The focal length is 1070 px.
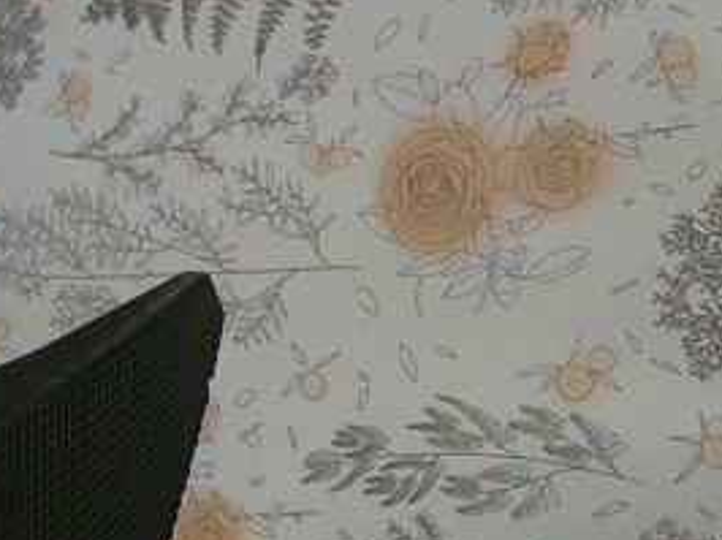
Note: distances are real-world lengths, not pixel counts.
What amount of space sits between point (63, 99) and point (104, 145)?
1.09 inches

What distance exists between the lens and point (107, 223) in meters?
0.406

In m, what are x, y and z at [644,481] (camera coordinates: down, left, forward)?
(0.062, -0.084, 0.313)

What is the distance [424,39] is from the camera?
355 millimetres

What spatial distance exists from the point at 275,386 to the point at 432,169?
0.090 metres

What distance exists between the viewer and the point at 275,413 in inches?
14.54

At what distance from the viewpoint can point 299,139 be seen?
0.373 m

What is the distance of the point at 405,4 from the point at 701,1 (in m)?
0.101

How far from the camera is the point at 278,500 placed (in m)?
0.366

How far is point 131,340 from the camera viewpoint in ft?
0.404

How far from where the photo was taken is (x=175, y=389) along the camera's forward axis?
13.8 cm

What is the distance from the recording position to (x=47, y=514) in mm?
105

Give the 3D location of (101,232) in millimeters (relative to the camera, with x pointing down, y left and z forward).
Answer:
(-15, 92, 406)

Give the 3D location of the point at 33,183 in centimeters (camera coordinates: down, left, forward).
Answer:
(-3.4, 12.1, 42.2)

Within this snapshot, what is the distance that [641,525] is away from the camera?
313 millimetres

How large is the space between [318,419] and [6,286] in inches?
5.47

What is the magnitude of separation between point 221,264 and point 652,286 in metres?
0.151

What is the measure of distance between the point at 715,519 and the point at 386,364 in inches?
4.44
